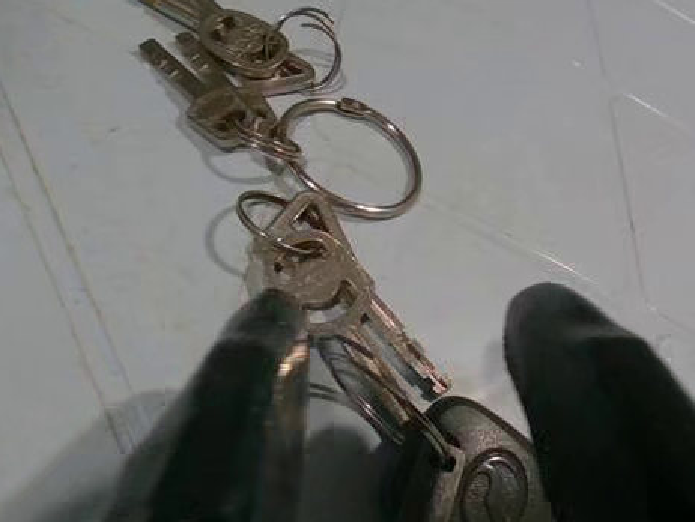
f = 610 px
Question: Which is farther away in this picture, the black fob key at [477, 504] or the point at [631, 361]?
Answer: The black fob key at [477, 504].

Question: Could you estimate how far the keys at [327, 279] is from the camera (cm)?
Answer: 12.8cm.

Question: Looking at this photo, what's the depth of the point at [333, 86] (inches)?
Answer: 6.6in.

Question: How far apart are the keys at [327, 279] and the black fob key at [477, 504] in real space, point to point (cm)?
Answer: 5.3cm.

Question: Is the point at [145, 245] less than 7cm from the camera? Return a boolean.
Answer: False

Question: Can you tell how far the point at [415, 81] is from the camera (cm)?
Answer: 18.6cm.

